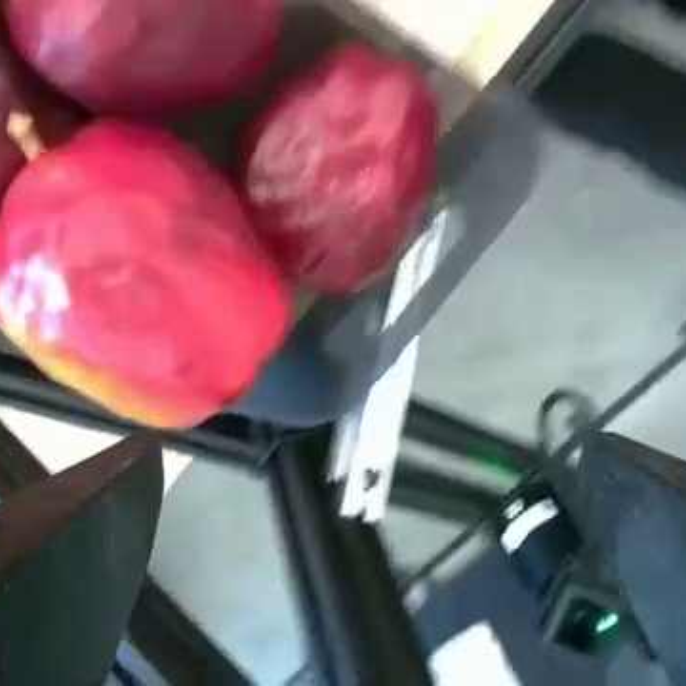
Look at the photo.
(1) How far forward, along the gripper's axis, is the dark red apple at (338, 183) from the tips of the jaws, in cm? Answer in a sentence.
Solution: Depth-wise, along the approach, the dark red apple at (338, 183) lies in front of the fingers by 11.0 centimeters.
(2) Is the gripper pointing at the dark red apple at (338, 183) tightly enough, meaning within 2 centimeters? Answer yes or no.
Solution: no
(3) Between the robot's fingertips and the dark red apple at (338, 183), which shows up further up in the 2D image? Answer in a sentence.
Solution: In the 2D image, the dark red apple at (338, 183) appears further up.
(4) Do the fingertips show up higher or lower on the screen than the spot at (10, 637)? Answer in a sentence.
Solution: The fingertips are higher in the frame.
